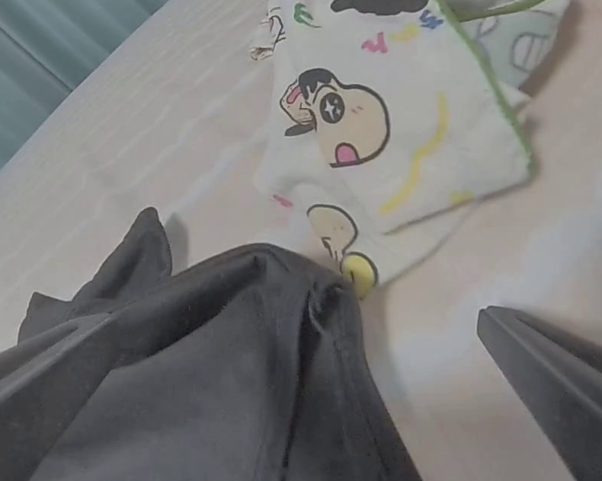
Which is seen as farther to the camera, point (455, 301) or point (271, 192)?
point (271, 192)

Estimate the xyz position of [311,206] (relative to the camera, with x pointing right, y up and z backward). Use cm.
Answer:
(0.4, 1.2, -14.9)

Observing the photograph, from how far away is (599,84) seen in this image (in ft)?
0.358

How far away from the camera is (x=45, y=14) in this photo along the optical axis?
1067mm

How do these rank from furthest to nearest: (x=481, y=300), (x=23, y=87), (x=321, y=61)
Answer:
(x=23, y=87), (x=321, y=61), (x=481, y=300)

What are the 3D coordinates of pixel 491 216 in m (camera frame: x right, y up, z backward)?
(0.059, 0.005, -0.118)

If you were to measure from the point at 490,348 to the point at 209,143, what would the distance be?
21.1cm

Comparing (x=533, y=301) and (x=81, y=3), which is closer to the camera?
(x=533, y=301)

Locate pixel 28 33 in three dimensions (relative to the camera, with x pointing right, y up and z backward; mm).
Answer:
(-993, 680, -1095)

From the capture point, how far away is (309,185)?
147mm

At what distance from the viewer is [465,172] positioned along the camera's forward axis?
11.0cm

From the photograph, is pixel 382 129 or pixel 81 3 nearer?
pixel 382 129

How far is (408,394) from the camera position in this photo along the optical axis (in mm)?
111

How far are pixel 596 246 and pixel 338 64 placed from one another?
0.327 feet

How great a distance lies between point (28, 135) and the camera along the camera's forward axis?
137.0 centimetres

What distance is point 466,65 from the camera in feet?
0.345

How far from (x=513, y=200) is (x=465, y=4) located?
0.218 feet

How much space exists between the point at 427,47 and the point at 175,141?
22.8 centimetres

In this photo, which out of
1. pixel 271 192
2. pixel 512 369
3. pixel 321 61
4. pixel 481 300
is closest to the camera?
pixel 512 369

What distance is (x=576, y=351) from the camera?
0.235ft

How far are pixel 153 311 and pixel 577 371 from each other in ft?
0.414

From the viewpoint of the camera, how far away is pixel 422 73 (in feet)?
0.367

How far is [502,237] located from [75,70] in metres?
1.574
